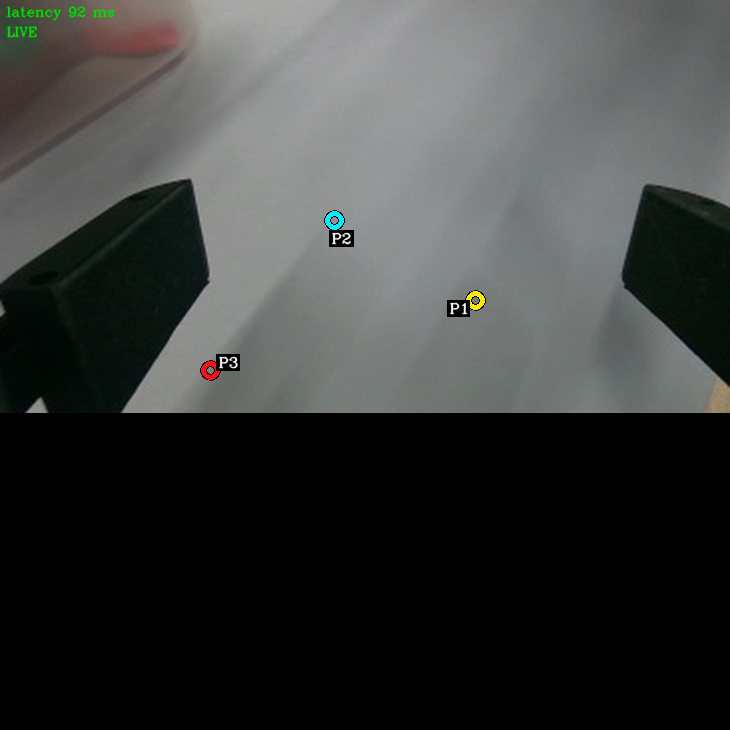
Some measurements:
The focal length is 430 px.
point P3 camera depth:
4.5 inches.
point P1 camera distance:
4.7 inches.
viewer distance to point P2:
5.2 inches.
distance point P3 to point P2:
2.1 inches.
